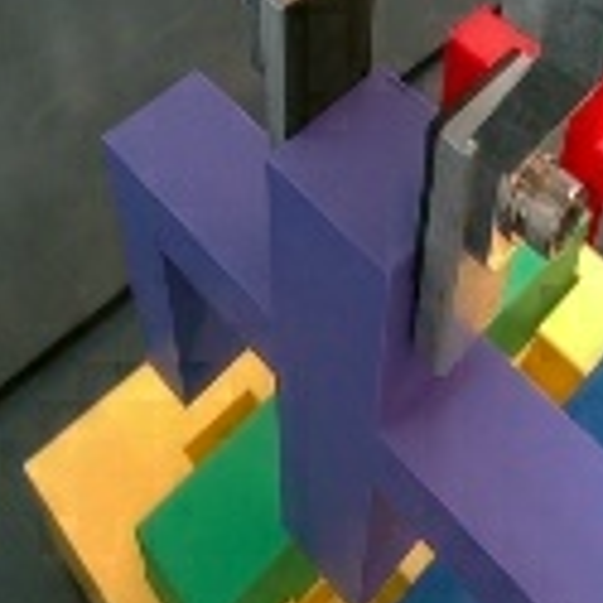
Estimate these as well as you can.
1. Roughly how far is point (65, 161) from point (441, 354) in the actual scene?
290 millimeters
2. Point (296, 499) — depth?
195 millimeters
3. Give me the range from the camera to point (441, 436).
148 millimeters
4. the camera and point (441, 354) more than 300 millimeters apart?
no
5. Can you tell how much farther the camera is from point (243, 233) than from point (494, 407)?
26 millimeters
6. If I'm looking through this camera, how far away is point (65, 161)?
381 millimeters
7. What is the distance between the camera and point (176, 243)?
187 millimeters
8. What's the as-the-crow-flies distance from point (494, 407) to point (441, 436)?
13 millimeters
